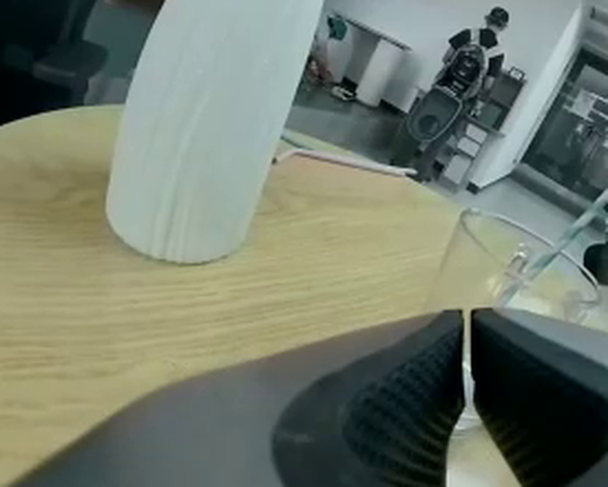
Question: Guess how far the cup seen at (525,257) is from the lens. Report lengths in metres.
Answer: 0.17 m

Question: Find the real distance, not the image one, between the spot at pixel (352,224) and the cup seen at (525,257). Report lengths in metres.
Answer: 0.18 m

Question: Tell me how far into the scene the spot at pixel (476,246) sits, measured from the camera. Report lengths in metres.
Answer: 0.13 m

